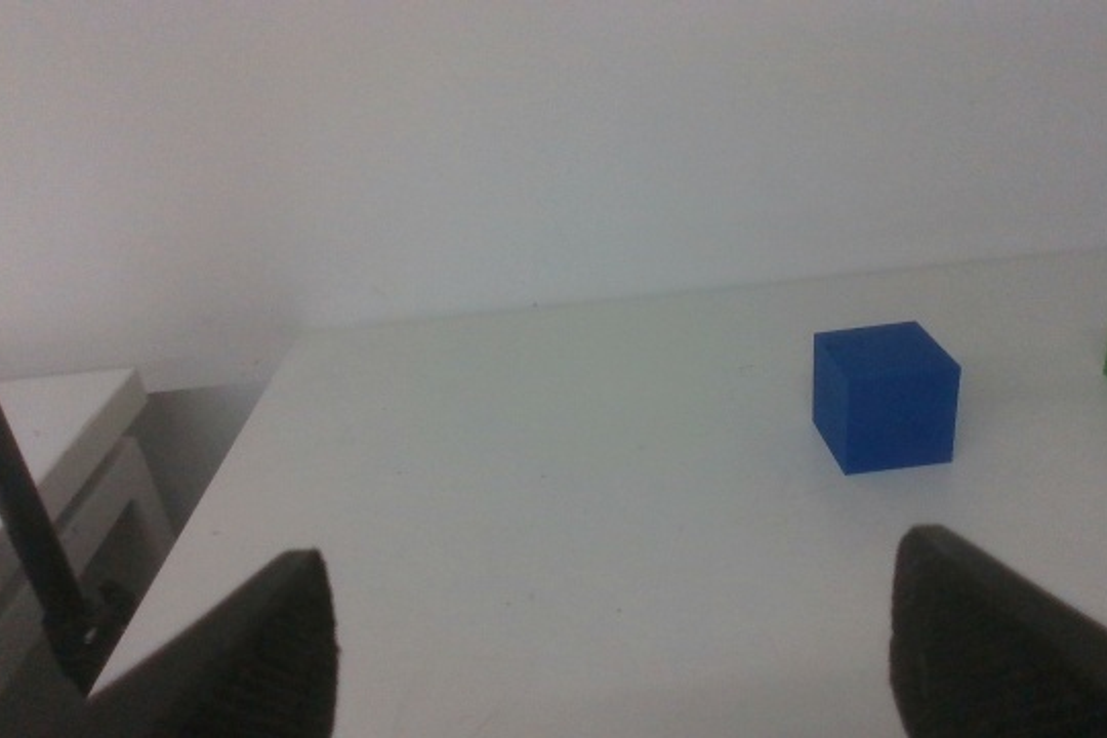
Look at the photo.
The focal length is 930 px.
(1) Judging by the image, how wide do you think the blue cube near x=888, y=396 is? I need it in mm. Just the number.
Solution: 69
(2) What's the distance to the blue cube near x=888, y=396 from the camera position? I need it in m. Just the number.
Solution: 0.421
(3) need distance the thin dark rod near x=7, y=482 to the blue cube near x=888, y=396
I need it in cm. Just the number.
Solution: 40.7
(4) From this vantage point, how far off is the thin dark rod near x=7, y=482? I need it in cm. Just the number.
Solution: 43.2
